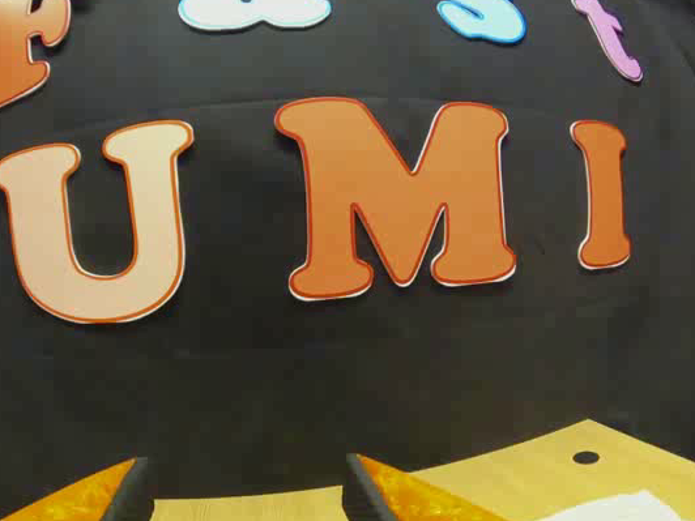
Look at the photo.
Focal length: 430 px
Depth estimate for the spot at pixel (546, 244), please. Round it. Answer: Approximately 63 cm.
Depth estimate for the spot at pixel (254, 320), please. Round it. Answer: Approximately 56 cm.
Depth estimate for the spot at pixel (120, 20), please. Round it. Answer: Approximately 49 cm.
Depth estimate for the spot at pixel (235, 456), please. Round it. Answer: Approximately 59 cm.
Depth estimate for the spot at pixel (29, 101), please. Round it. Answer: Approximately 47 cm.
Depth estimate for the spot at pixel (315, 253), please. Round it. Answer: Approximately 56 cm.
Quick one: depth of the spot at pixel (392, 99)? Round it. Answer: Maybe 56 cm.
